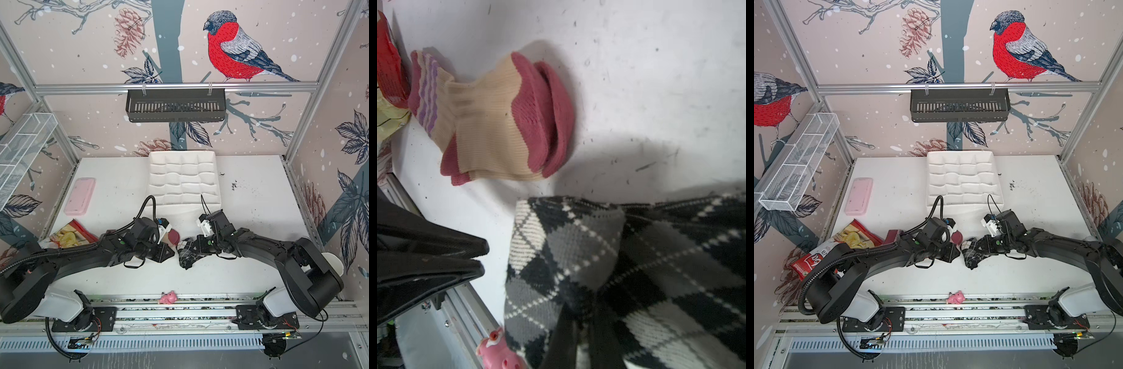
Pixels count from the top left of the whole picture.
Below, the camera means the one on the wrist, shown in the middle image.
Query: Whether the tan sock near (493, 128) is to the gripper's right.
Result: No
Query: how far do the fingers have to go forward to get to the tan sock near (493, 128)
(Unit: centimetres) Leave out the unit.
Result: 11.4
